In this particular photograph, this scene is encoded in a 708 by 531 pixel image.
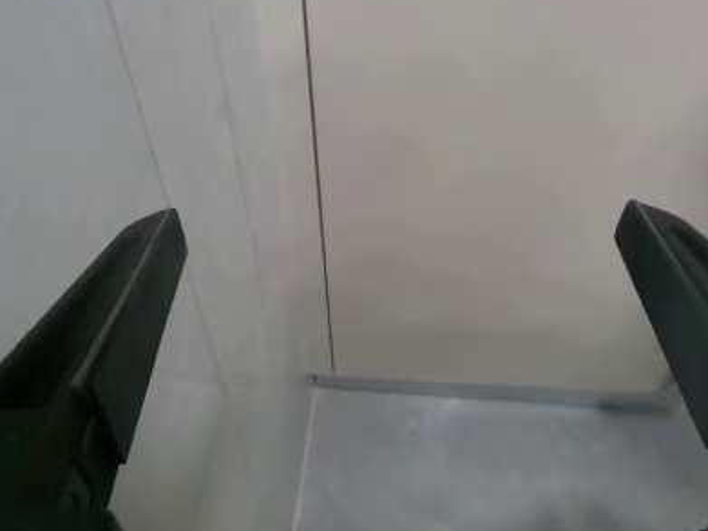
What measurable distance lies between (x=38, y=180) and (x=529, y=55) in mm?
352

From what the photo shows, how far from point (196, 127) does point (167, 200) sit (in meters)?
0.051

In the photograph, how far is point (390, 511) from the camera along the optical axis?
0.692m

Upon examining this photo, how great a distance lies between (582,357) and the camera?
661 mm

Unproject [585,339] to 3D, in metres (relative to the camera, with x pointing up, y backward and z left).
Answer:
(-0.080, -0.638, -0.251)

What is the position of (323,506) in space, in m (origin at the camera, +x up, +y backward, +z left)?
(-0.282, -0.696, 0.036)

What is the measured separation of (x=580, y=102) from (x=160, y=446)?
1.225 ft

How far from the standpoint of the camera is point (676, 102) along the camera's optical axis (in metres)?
0.438

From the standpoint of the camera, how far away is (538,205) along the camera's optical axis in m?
0.514

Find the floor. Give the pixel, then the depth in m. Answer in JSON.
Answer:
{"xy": [507, 463], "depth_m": 0.737}

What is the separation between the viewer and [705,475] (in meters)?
0.724

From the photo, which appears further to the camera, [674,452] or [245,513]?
[674,452]

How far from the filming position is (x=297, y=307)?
0.617 m

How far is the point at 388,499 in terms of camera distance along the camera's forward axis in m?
0.702

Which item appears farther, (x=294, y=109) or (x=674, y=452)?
(x=674, y=452)

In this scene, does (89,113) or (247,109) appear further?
(247,109)

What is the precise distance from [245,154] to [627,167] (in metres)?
0.311

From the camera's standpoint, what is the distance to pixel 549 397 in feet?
2.629
